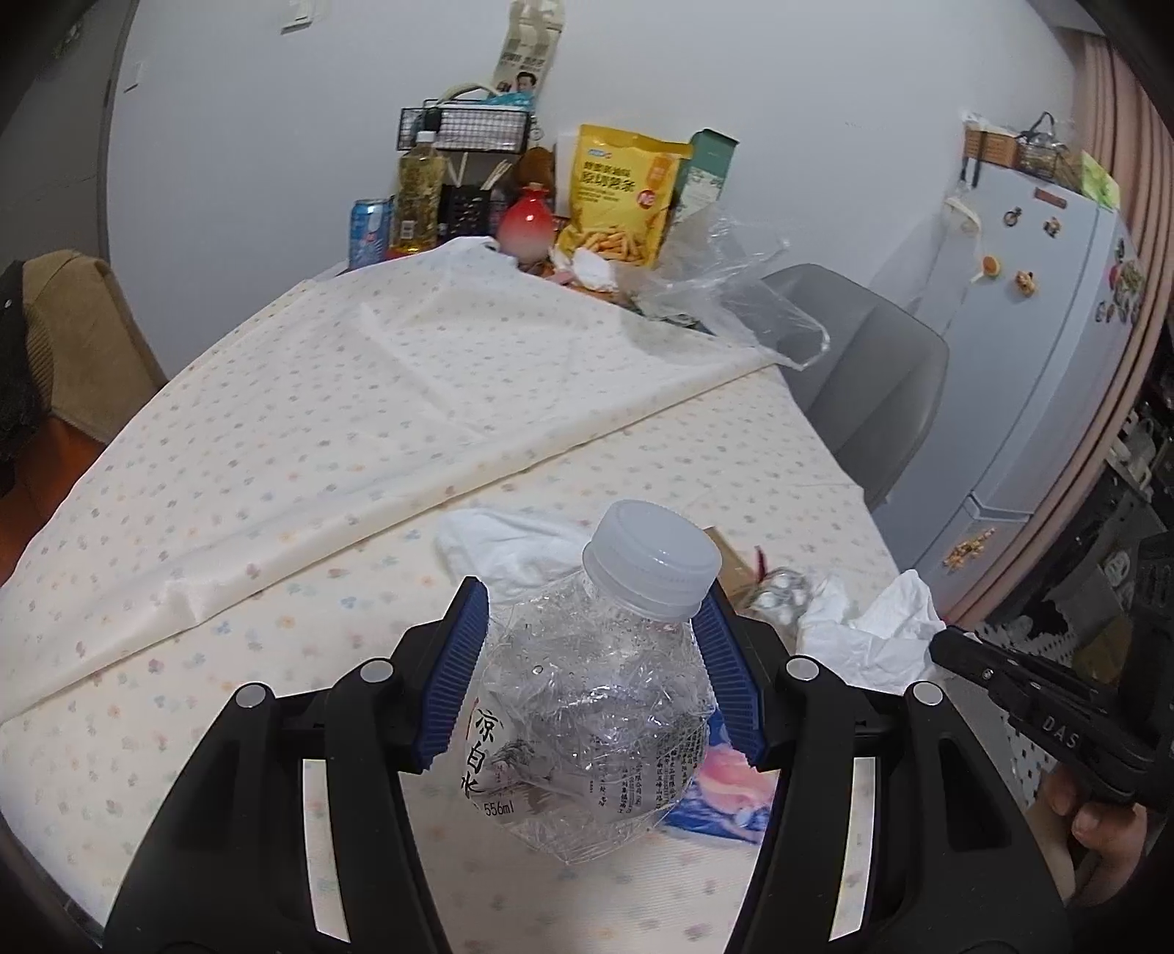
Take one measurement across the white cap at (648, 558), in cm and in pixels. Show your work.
Real span ≈ 3.4 cm
Endpoints: (596, 529), (706, 591)
Span in pixels = √((706 − 596)² + (591 − 529)²) = 126 px
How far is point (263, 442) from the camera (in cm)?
26.6
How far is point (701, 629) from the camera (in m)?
0.11
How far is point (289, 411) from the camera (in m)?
0.30
